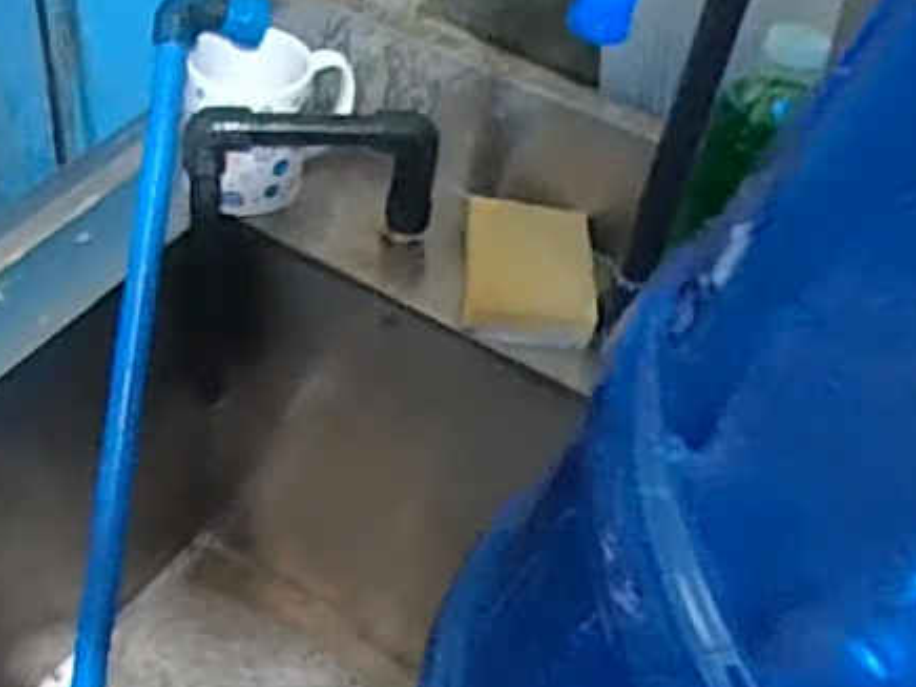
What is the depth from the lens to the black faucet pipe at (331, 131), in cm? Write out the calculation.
Opposite edges: (180, 162), (437, 165)
Actual span across the line of sight ~ 15.9 cm
Span in the image = sqrt((437 - 180)**2 + (165 - 162)**2) = 257 px
Focal length ~ 1280 px
Distance = focal length * actual span / span in the image = 1280 * 15.9 / 257 = 79.2 cm
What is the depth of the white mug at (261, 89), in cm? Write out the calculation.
Opposite edges: (270, 27), (270, 214)
Actual span across the line of sight ~ 12.2 cm
Span in the image = 214 - 27 = 187 px
Distance = focal length * actual span / span in the image = 1280 * 12.2 / 187 = 83.5 cm
